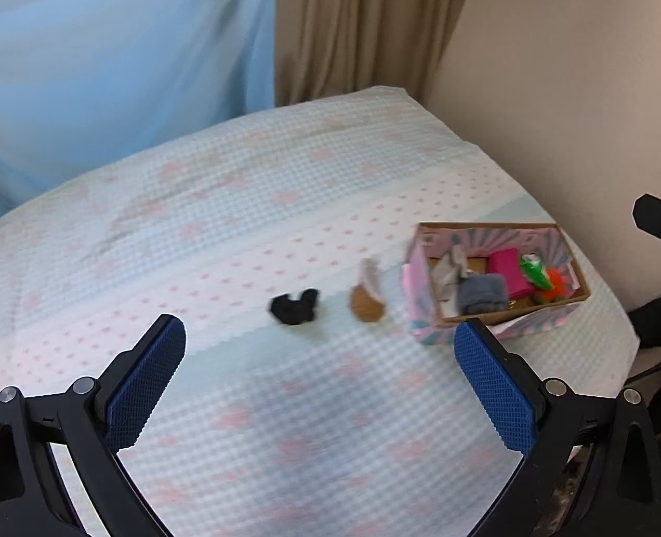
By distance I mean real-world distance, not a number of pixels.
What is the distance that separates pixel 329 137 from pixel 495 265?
0.480 meters

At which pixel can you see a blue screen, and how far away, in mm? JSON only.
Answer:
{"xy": [87, 66], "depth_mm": 559}

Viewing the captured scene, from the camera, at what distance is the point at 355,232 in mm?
605

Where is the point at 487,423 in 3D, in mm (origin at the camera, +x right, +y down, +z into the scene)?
(241, 246, 414)

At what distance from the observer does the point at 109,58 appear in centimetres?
58.6

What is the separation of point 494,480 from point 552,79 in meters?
0.905

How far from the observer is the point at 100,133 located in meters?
0.732

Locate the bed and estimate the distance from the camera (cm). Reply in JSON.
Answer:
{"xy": [269, 201], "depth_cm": 63.1}

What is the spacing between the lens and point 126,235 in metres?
0.558

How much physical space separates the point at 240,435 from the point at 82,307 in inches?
14.75

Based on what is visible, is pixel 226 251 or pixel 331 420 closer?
pixel 331 420

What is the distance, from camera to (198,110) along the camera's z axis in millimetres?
880

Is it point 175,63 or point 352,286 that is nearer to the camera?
point 352,286

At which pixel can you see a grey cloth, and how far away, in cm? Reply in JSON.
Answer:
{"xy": [480, 293], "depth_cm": 46.4}

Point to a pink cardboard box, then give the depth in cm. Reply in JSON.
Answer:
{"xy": [417, 320], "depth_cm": 49.7}

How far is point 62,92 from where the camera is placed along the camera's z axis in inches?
22.12

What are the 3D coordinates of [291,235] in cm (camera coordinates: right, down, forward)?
(-7.3, -6.2, 59.2)

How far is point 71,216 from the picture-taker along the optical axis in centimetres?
56.7

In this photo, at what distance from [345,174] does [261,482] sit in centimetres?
61.1

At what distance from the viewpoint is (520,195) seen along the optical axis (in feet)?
2.319

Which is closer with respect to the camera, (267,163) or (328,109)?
(267,163)
